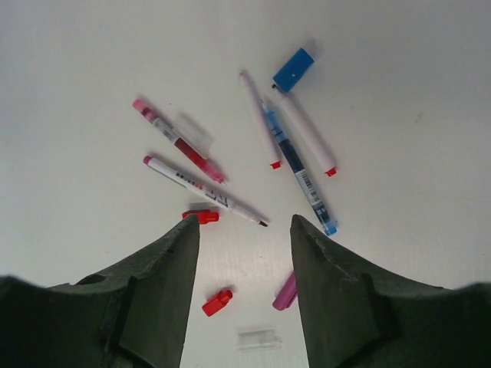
Turn the image a quarter turn anticlockwise: which of the red pen cap @ (222, 298) or the blue pen cap @ (301, 61) is then nearer the left-hand edge?
the blue pen cap
If the photo were rotated 180 degrees, would the red pen cap @ (222, 298) be to the left or right of the blue pen cap @ (301, 61)?
right
Which direction, right or left from the camera's perspective, does the red pen cap @ (222, 298) travel if someone pushes it directly toward the blue pen cap @ (301, 61)?
right
